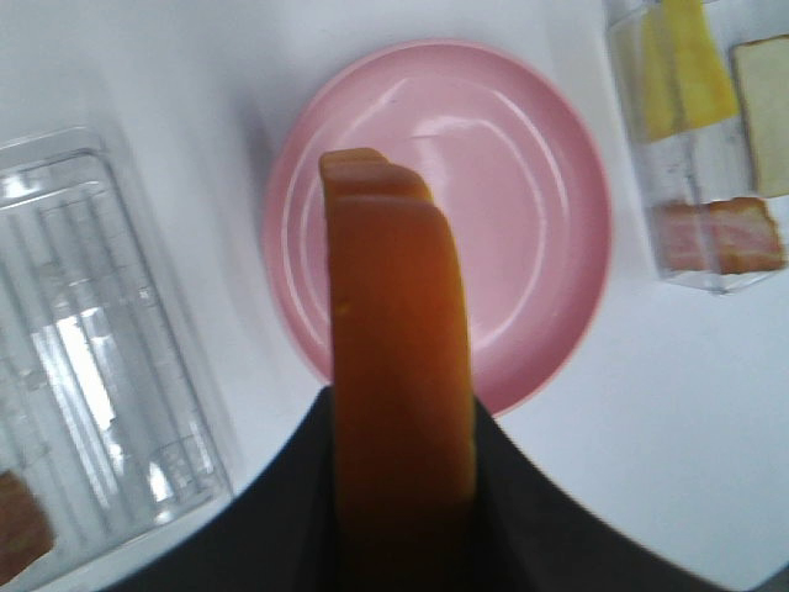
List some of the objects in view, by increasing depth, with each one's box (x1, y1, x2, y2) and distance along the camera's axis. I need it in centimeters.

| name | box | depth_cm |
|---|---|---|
| clear plastic container | [0, 128, 229, 592] | 29.9 |
| bacon slice | [656, 197, 787, 274] | 34.3 |
| pink plate | [263, 41, 610, 413] | 36.8 |
| bread slice | [734, 36, 789, 197] | 41.2 |
| clear plastic container | [608, 0, 789, 294] | 43.0 |

